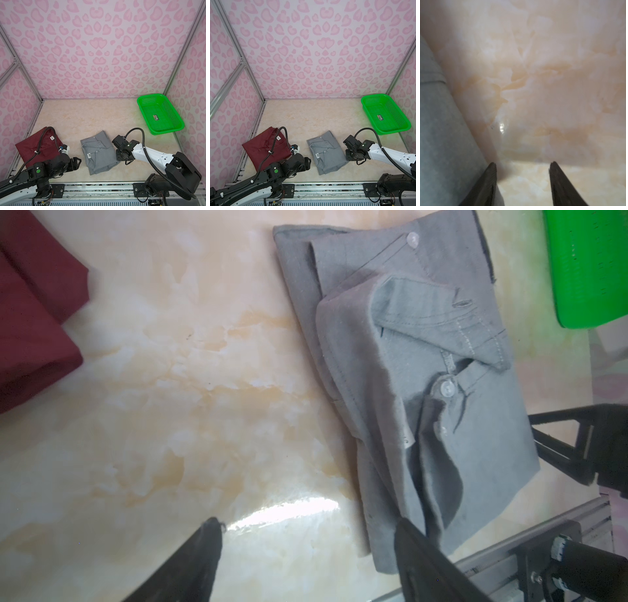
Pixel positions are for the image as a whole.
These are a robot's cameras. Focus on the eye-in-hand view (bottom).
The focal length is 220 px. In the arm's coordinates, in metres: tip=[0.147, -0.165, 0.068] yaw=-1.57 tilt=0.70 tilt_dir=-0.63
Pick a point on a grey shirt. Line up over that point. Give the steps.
Grey shirt: pixel (424, 380)
Spot straight below the gripper: (261, 491)
Gap right in the image: about 0.111 m
Gap up in the image: about 0.074 m
Image right, in the arm's axes = (cos(yaw), sin(yaw)) = (cos(-1.57), sin(-1.57)) = (0.001, -1.000)
Image up, in the arm's axes = (-sin(yaw), cos(yaw)) = (1.000, 0.001)
Move = gap right * image right + gap up * image up = 0.111 * (0.001, -1.000) + 0.074 * (1.000, 0.001) = (0.074, -0.111) m
New position = tip + move = (0.147, -0.165) + (0.074, -0.111) = (0.221, -0.276) m
Distance to move = sqrt(0.074^2 + (-0.111)^2) = 0.133 m
Lined up to begin with (within 0.02 m)? 0.133 >= 0.02, so no
